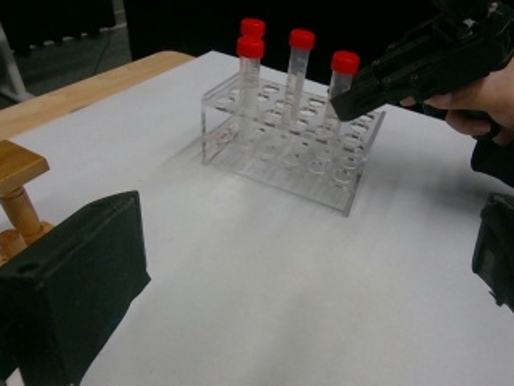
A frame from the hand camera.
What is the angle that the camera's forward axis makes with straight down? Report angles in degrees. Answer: 50 deg
